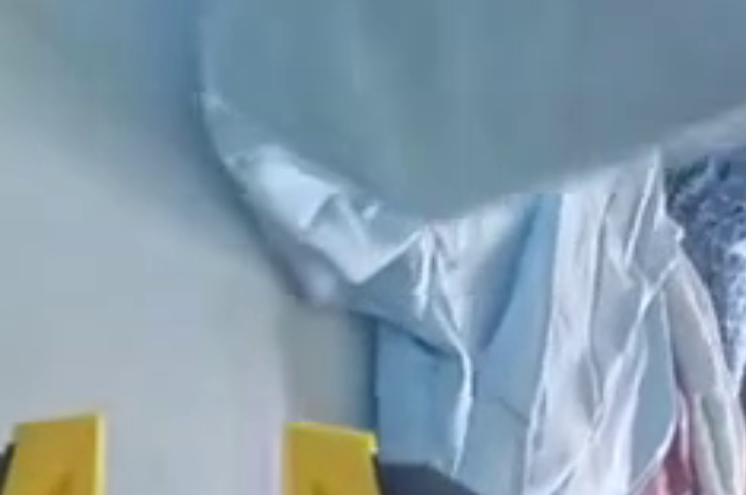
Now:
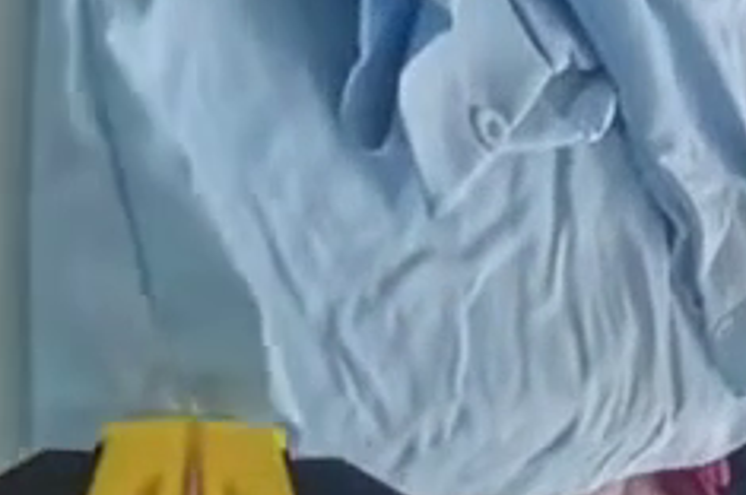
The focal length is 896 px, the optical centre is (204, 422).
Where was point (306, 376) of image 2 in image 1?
out of view
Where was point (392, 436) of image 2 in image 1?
out of view
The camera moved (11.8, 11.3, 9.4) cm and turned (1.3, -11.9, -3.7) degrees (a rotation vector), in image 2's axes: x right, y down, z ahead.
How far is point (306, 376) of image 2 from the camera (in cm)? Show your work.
Same point in image 1: out of view, so can't triangulate
Depth ~ 24.7 cm
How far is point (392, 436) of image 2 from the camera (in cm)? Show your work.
Same point in image 1: out of view, so can't triangulate
Depth ~ 26.7 cm
